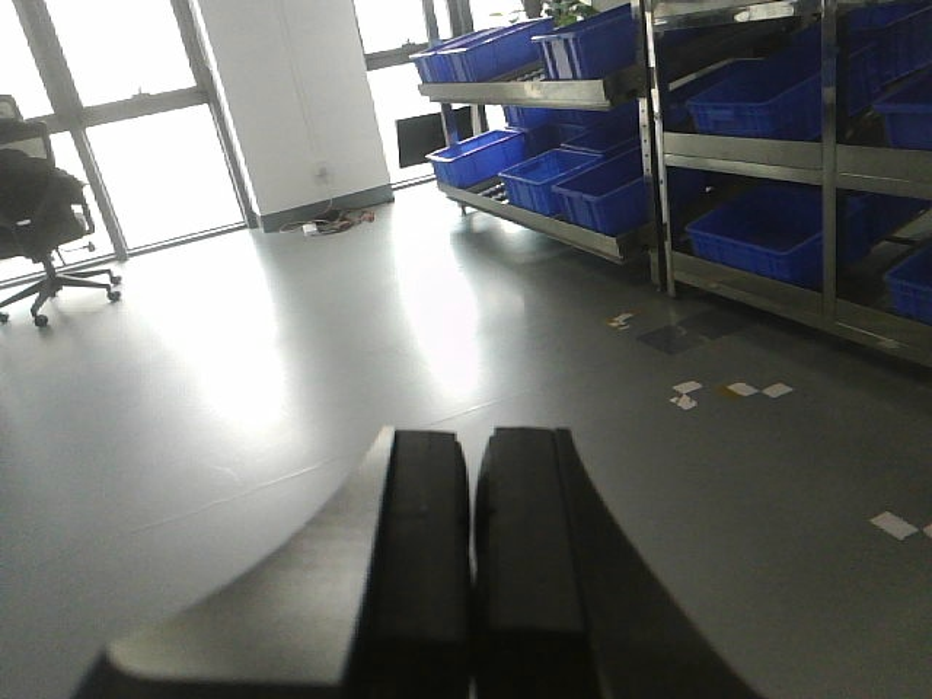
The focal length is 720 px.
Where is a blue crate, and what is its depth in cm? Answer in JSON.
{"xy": [471, 160], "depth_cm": 380.1}
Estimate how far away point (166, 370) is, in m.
2.76
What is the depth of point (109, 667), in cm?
6.1
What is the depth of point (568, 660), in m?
0.07
